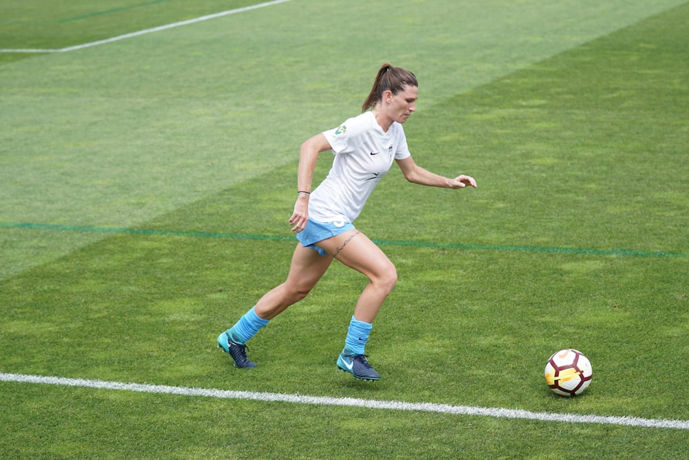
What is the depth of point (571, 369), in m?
12.695
